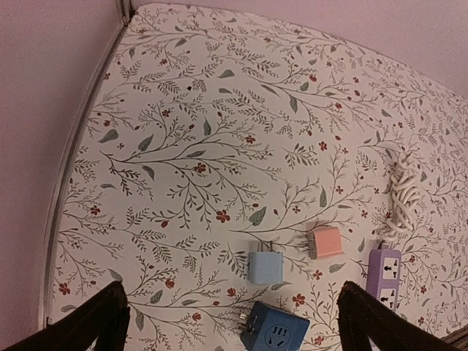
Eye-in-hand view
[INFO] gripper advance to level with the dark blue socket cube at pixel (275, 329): 8.3 cm
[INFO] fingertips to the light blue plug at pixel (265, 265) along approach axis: 16.0 cm
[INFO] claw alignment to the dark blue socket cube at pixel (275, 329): Right by 4.9 cm / down by 17.8 cm
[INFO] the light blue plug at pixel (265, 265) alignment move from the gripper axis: Right by 4.2 cm / down by 14.6 cm
